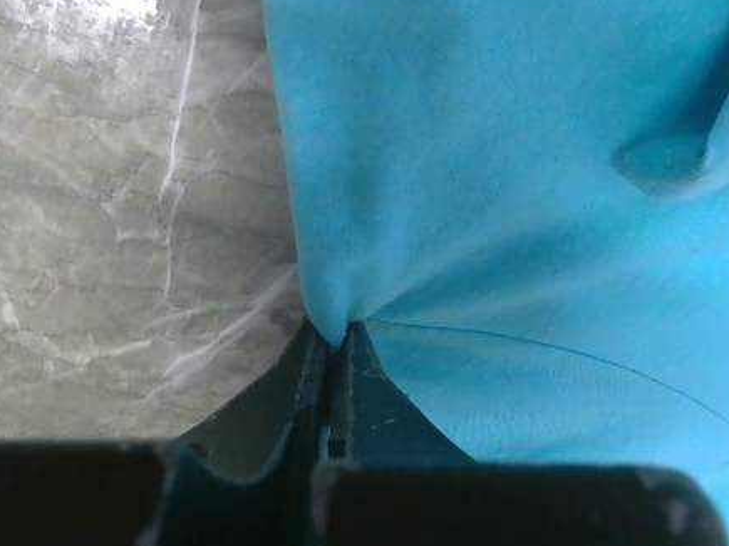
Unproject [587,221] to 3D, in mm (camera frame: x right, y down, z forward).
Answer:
(48, -11, 141)

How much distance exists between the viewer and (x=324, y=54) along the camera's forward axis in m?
0.116

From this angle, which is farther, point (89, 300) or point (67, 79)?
point (89, 300)

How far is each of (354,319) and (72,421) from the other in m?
0.076

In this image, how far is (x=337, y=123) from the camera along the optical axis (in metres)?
0.123

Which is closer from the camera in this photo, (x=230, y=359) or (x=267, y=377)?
(x=267, y=377)

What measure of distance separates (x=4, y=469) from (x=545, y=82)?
0.372ft

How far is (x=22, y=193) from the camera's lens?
0.411 ft

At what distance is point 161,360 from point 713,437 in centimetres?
15.6

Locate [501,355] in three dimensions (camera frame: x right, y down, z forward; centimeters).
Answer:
(3.4, 2.1, 16.4)

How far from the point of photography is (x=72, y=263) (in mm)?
136

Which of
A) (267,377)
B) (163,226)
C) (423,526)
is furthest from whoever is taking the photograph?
(163,226)

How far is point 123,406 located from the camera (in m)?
0.161

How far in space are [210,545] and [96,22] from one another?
0.308 feet

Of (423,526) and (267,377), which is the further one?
(267,377)

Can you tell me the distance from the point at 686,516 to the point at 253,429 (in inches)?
2.39

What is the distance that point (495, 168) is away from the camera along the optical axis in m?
0.132

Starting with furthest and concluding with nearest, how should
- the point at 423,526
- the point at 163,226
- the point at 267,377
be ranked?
the point at 163,226
the point at 267,377
the point at 423,526

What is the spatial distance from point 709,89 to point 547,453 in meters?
0.106

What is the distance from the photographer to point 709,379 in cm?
17.8

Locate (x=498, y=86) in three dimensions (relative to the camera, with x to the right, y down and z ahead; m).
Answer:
(0.025, -0.035, 0.122)

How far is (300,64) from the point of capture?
11.6 centimetres

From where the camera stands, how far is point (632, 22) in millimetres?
117
